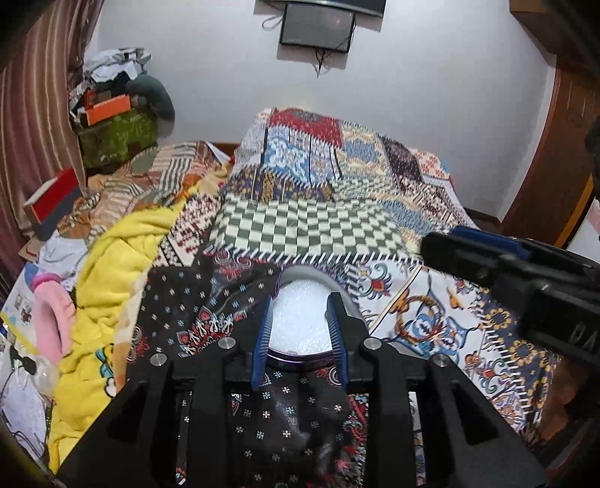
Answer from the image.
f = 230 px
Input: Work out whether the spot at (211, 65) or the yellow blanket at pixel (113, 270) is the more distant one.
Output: The spot at (211, 65)
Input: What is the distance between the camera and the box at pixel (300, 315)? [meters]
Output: 0.201 meters
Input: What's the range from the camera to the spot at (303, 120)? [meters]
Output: 0.657 meters
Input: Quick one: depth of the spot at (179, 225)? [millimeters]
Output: 297 millimeters
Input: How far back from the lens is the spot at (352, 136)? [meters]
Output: 0.704 meters
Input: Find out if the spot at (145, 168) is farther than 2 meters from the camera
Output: No
